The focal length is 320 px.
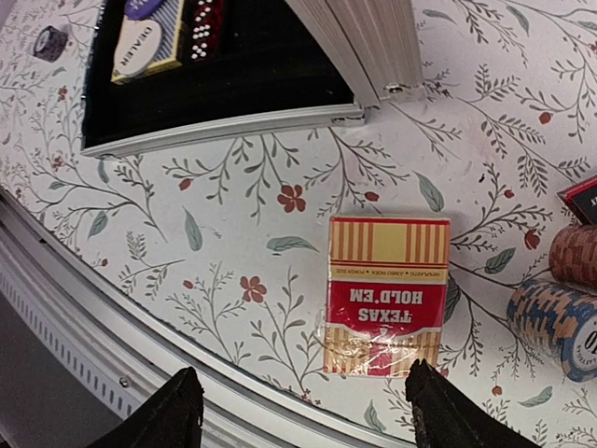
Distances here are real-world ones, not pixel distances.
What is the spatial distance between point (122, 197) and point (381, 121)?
0.199 m

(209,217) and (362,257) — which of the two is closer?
(362,257)

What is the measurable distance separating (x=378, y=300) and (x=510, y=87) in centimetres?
15.9

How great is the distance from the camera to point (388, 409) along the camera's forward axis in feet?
0.588

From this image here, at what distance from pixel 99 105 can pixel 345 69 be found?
0.644ft

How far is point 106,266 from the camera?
0.230 m

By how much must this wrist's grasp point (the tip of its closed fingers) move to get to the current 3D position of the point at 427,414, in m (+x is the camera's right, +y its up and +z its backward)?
(0.036, -0.005, 0.016)

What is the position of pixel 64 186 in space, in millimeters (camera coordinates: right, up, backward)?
(-224, 34, -244)

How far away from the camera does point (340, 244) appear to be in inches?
6.56

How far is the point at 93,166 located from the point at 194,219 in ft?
0.393

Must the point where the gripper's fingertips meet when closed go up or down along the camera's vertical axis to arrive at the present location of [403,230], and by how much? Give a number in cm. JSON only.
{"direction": "up", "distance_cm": 4.8}

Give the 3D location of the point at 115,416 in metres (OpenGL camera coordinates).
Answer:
(-0.179, -0.188, -0.232)

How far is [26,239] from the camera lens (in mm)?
263

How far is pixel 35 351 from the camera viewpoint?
10.31 inches

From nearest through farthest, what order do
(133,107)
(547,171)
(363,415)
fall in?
1. (547,171)
2. (363,415)
3. (133,107)

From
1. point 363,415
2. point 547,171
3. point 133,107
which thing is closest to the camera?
point 547,171

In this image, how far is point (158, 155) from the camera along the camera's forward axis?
217mm

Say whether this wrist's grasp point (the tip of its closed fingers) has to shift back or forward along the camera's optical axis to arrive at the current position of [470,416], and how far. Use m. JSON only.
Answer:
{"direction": "back", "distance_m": 0.036}

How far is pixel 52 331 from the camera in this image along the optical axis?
0.250m

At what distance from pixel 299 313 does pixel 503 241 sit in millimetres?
133

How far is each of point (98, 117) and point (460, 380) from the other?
31.5 centimetres

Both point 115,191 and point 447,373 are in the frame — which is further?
point 115,191

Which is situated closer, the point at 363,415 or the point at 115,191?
the point at 363,415

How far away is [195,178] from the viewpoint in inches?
8.24

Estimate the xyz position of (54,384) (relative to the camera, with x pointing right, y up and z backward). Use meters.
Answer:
(-0.281, -0.185, -0.255)

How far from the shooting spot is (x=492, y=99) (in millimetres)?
165

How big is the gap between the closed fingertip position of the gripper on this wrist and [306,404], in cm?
12.1
